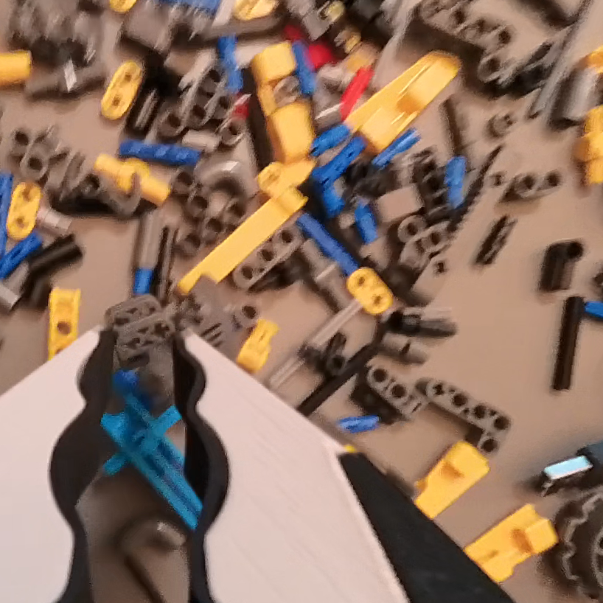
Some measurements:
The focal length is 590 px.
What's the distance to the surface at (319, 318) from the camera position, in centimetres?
19.8 centimetres

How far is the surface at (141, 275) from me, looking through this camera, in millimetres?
174 millimetres

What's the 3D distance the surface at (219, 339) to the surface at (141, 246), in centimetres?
3.6 centimetres

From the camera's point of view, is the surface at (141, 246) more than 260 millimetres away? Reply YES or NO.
NO

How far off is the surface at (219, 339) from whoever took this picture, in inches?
7.1 inches

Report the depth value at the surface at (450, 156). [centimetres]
21.8 centimetres

